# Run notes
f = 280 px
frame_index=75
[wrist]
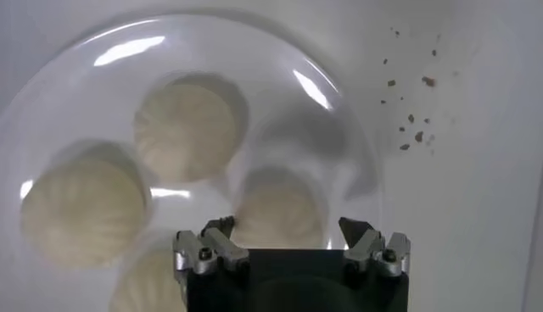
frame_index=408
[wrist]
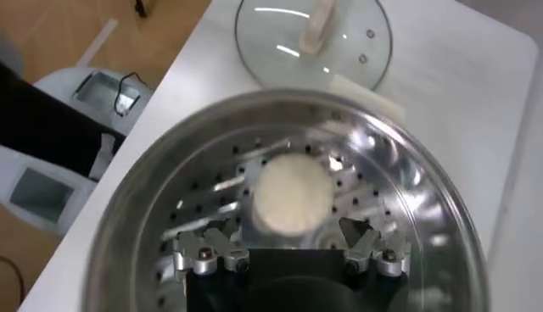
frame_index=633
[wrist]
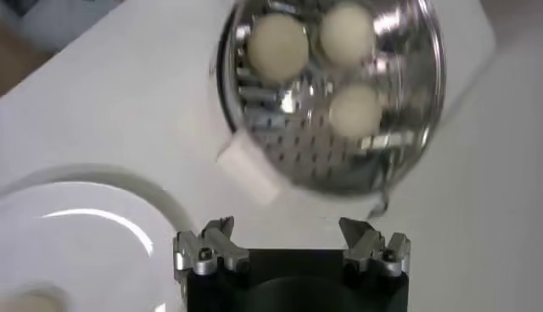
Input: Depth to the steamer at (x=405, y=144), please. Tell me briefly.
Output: Looks like 0.409 meters.
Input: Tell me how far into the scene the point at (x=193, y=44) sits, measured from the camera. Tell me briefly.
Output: Around 0.457 meters.
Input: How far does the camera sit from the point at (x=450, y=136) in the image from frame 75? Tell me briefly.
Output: Somewhere near 0.288 meters.
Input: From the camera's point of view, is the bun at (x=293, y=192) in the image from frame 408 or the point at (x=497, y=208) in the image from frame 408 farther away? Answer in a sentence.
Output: The point at (x=497, y=208) in the image from frame 408 sits farther back.
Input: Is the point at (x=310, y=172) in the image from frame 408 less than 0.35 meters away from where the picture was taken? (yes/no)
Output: Yes.
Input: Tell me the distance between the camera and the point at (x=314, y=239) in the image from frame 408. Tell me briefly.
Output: That's 0.279 meters.
